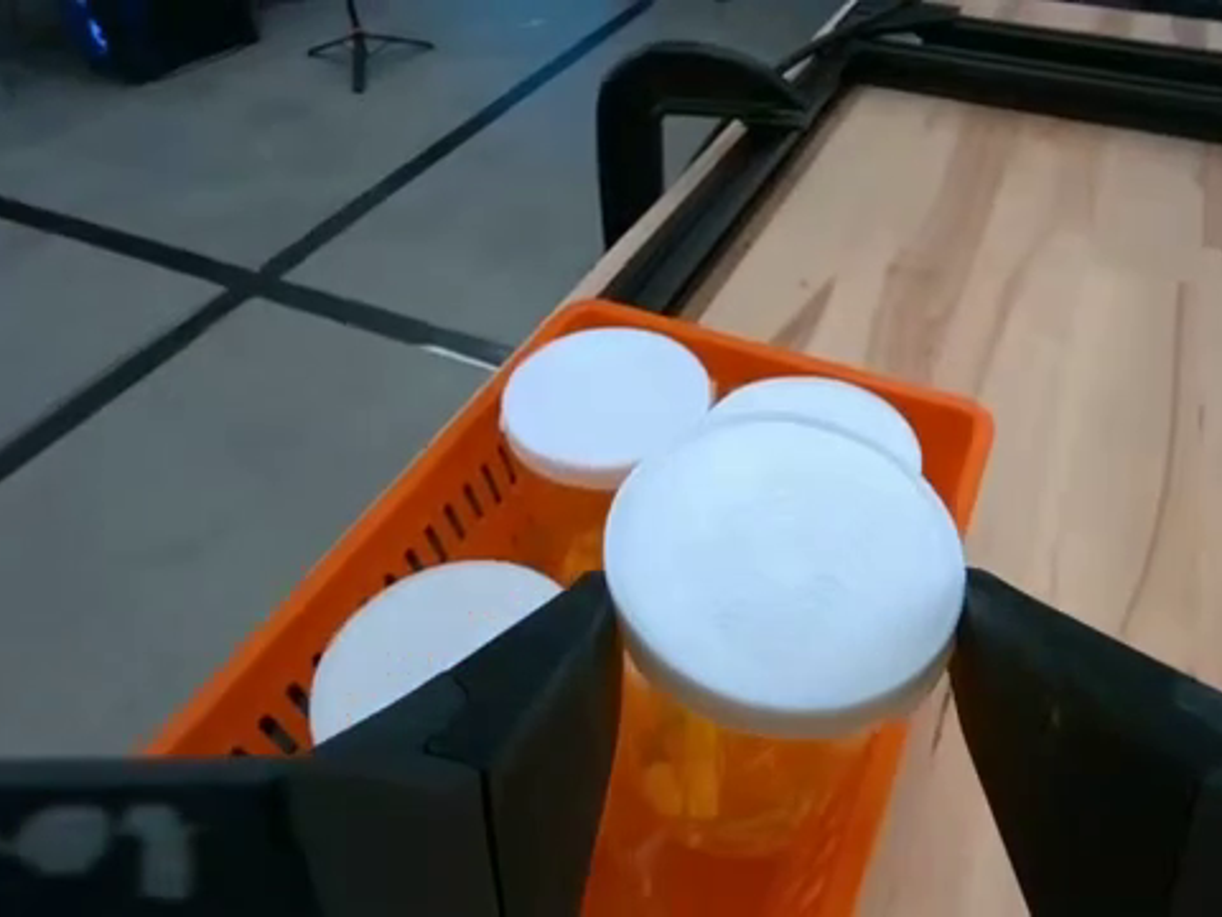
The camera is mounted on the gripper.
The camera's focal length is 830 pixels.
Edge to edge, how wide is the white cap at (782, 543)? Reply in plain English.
It's about 1.6 in across.

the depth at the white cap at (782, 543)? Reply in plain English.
Maybe 3.9 in.

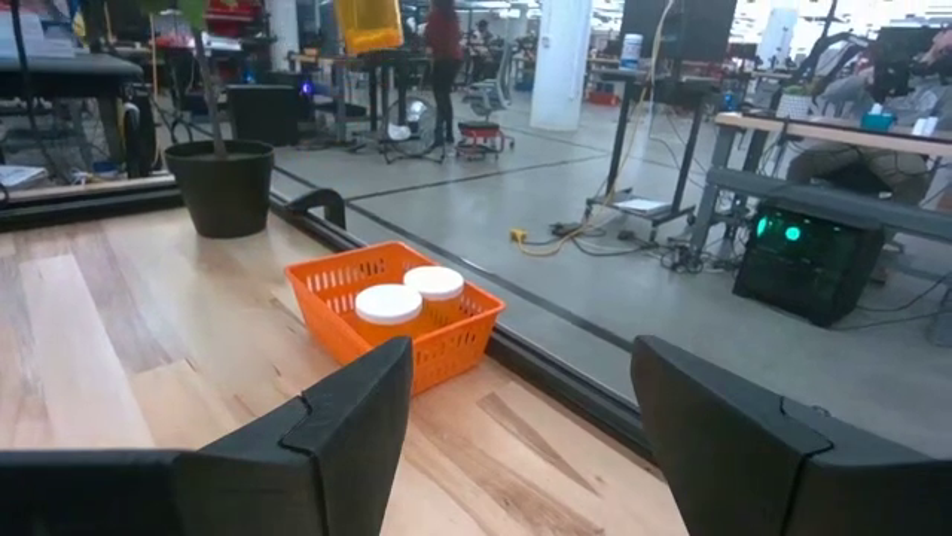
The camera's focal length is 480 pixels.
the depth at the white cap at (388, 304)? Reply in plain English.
Maybe 12.9 in.

